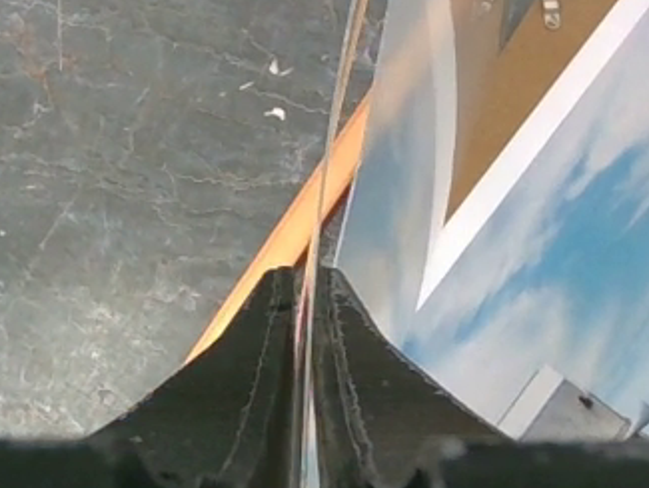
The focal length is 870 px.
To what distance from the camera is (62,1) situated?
465 mm

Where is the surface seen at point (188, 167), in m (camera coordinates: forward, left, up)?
(0.443, 0.070, 0.040)

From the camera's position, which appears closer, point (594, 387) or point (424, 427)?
point (424, 427)

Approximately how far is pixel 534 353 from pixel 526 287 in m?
0.031

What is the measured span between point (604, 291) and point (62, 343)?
10.43 inches

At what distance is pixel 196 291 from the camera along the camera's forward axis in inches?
16.97

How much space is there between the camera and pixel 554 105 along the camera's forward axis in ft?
1.413

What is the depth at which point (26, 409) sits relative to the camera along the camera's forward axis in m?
0.428

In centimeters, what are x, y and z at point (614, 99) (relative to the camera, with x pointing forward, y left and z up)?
(42.9, -14.4, 7.3)

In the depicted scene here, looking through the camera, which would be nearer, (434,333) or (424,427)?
(424,427)

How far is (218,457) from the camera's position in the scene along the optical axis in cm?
7.3

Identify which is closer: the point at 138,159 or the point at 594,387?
the point at 594,387

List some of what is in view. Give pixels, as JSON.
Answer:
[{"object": "clear plastic sheet", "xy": [430, 63]}]

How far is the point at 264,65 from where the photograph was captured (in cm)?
44.9

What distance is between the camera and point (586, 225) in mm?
419

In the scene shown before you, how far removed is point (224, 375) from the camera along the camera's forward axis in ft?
0.315

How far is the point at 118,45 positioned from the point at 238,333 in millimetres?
381

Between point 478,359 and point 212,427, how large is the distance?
1.125 ft
